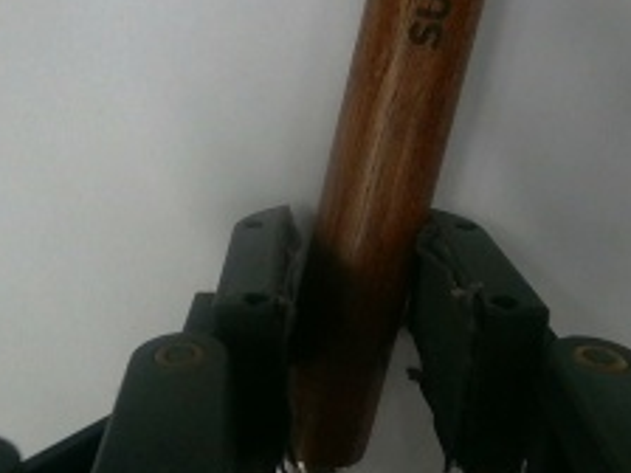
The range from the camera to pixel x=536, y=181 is 11.2 centimetres.
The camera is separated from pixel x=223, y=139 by 11.1 centimetres.
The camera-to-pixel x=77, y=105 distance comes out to 11.0 centimetres.
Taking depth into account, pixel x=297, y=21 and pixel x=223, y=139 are 2.5 centimetres apart.
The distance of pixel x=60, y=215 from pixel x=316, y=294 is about 5.4 centimetres.
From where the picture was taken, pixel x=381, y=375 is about 9.6 centimetres away.
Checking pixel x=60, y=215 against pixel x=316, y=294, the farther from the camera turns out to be pixel x=60, y=215.
